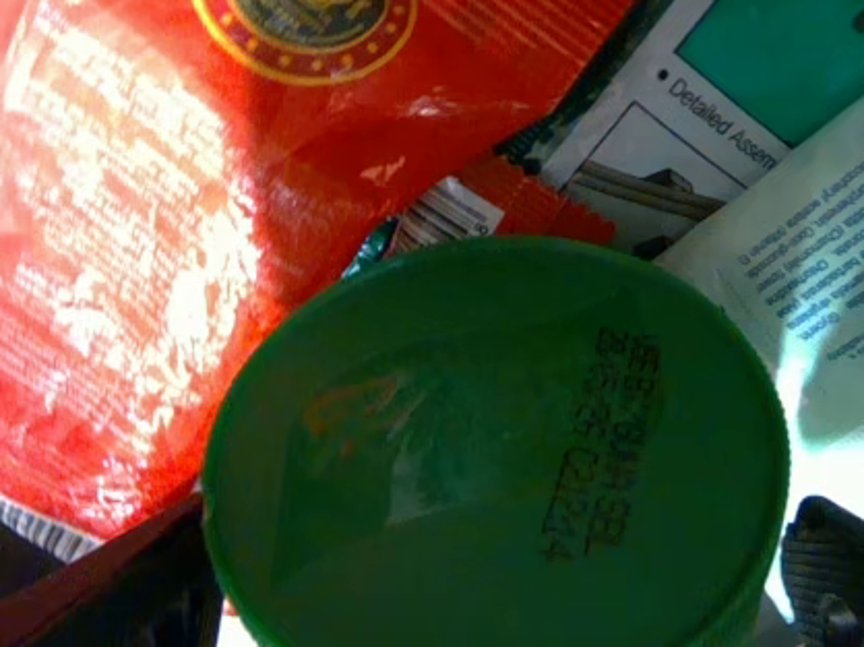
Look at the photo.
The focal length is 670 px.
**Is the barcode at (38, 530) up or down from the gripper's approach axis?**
Down

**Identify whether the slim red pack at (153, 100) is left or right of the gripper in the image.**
Left

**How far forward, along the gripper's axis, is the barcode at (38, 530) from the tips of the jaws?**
About 20 mm

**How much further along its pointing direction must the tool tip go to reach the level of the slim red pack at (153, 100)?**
About 18 mm

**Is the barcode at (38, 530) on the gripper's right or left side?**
Left

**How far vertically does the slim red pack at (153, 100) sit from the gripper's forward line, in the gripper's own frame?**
57 mm up

